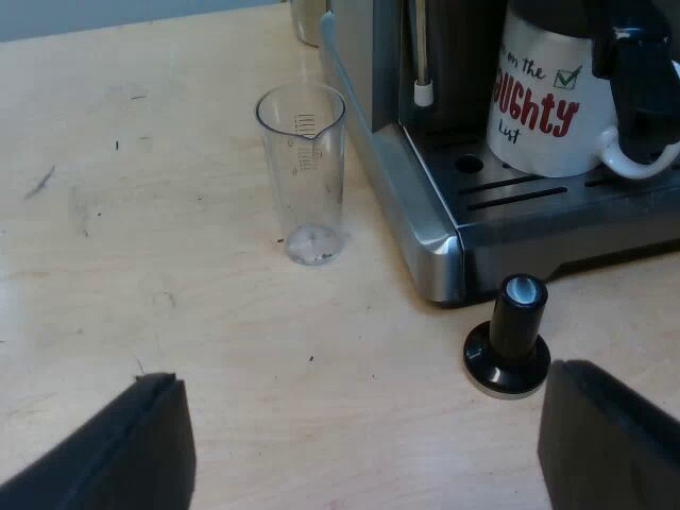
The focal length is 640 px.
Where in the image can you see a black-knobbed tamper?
(511, 336)

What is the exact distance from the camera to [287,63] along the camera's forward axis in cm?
61.7

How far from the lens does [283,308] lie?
0.419 metres

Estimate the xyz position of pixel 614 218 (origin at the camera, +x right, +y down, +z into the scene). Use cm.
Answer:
(16.3, -3.2, 39.8)

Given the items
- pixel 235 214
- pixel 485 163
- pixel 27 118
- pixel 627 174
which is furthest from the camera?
pixel 27 118

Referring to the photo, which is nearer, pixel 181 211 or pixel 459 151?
pixel 459 151

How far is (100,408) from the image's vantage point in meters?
0.375

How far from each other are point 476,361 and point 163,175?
11.41 inches

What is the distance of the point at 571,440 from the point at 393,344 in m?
0.293

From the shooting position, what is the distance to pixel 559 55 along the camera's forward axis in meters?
0.351

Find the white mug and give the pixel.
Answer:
(546, 118)

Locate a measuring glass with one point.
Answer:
(302,175)

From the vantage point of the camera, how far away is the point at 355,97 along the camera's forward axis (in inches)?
19.22

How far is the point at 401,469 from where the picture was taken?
0.345m

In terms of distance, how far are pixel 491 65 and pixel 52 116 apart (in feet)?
1.241

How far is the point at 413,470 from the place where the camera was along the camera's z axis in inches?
13.54

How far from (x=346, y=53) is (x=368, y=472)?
1.022ft

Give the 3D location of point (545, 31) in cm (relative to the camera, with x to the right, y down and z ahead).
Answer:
(10.6, -12.9, 34.9)

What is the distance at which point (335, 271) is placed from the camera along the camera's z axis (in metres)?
0.439

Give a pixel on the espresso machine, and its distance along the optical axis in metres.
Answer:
(425, 224), 0.396 metres

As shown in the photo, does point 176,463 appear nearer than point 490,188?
Yes
